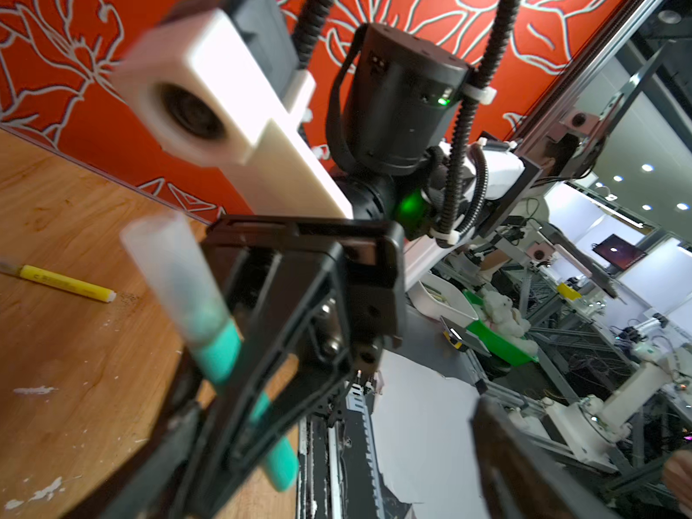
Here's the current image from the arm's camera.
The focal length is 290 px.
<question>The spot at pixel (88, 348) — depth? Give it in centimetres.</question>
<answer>32.9 cm</answer>
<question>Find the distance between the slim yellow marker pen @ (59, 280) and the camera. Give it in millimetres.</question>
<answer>349 mm</answer>
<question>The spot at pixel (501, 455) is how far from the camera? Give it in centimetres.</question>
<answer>7.4 cm</answer>
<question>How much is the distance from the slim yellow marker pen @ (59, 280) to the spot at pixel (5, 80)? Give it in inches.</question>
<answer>17.9 in</answer>
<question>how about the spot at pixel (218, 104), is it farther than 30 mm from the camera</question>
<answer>Yes</answer>
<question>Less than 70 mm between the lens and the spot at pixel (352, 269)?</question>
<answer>No</answer>
